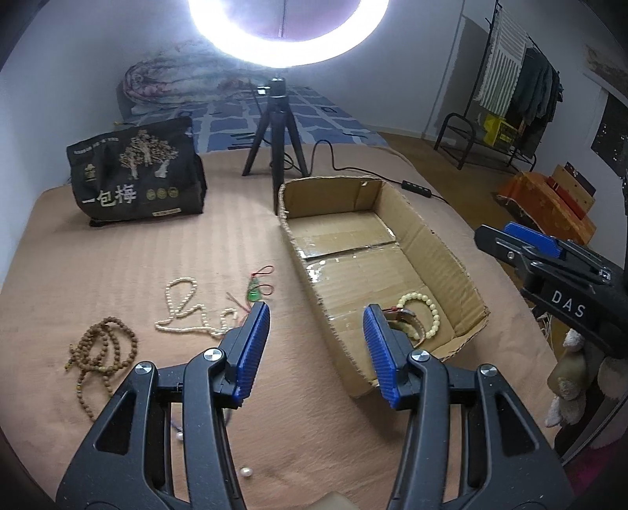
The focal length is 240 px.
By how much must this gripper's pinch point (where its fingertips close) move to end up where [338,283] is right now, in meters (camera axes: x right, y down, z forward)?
(0.028, 0.007, 0.149)

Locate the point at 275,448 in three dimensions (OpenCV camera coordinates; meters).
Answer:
(-0.033, 0.172, 0.151)

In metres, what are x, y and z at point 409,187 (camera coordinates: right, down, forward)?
(0.198, -0.125, 0.468)

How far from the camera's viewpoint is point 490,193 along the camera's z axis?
1.370 m

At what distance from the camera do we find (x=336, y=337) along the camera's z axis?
172mm

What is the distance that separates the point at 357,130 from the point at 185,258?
67.4cm

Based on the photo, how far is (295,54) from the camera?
0.240 meters

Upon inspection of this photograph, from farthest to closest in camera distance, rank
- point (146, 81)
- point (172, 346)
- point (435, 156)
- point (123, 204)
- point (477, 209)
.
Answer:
point (435, 156) > point (477, 209) > point (146, 81) > point (123, 204) > point (172, 346)

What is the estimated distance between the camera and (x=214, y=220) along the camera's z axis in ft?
1.081

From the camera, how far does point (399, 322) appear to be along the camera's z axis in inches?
9.45

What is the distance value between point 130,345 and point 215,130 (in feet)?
2.027

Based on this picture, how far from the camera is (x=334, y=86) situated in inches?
54.62

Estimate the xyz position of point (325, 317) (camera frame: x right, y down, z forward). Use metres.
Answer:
(0.008, 0.056, 0.187)

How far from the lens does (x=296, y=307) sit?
0.833ft

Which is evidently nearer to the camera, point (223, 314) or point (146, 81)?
point (223, 314)

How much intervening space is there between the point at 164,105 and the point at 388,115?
159.4cm

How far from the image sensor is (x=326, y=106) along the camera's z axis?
36.86 inches

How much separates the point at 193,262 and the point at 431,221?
1.298 feet

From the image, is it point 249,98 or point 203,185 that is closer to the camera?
point 203,185

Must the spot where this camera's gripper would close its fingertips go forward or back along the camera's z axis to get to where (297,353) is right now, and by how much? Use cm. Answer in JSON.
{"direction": "forward", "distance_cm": 8.8}

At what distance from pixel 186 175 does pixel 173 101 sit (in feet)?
2.696

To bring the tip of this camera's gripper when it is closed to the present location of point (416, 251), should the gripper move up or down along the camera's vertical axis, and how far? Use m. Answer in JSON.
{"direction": "up", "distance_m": 0.029}

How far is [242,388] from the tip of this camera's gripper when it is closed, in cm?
6.7

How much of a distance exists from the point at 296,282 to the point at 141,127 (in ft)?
0.949

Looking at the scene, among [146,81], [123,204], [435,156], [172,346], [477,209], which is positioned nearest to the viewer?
[172,346]

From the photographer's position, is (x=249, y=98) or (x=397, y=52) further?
(x=397, y=52)

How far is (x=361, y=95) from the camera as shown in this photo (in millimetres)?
1485
